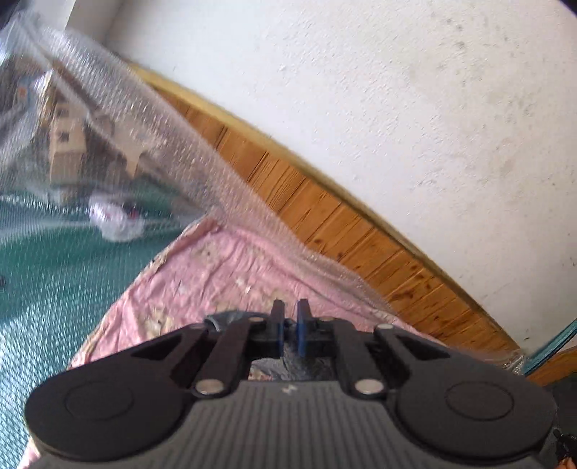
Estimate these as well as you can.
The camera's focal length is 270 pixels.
From the viewpoint of this photo, pixel (440, 82) is 353mm away.
From the lens, pixel (179, 124) is about 359mm away.
Pixel (462, 233) appears at a camera distance of 538mm.
Pixel (216, 57) sits 392mm from the camera.
For pixel (242, 269) versus pixel (281, 33), the deeper object is pixel (242, 269).
Pixel (172, 34) lies at roughly 365mm from the camera.
